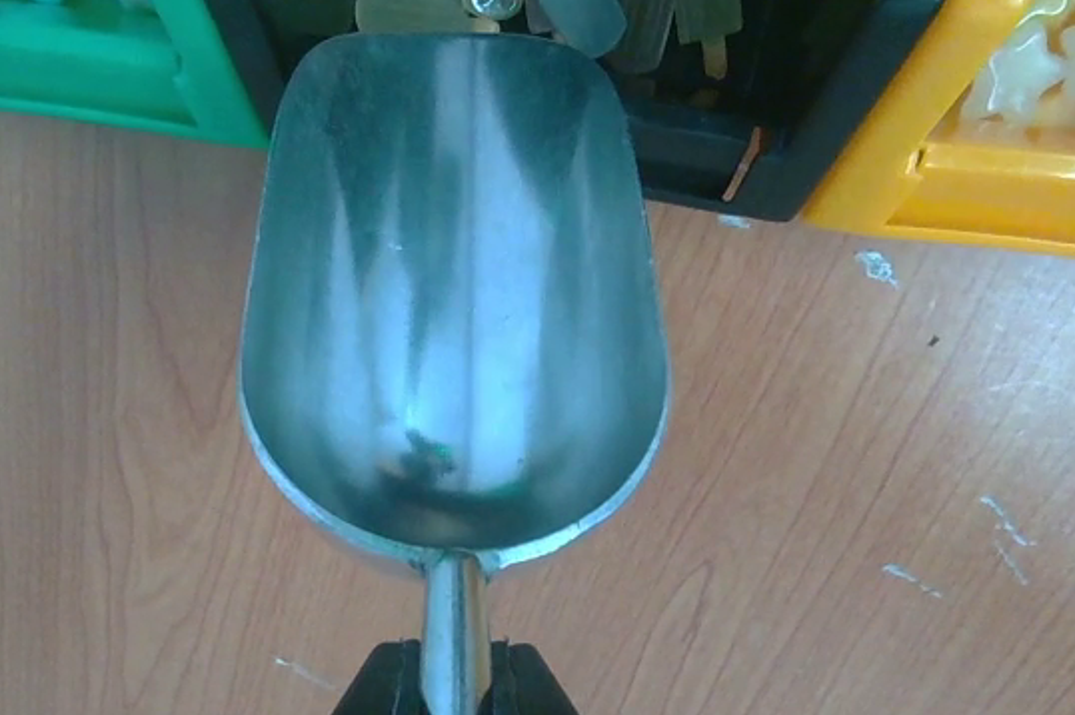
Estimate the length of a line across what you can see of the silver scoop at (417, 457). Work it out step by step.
Real size ≈ 5.0 cm
Edge pixels: (258, 457), (652, 457)
Size in pixels = 652 - 258 = 394 px
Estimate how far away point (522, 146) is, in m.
0.134
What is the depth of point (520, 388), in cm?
11.5
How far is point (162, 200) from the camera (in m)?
0.227
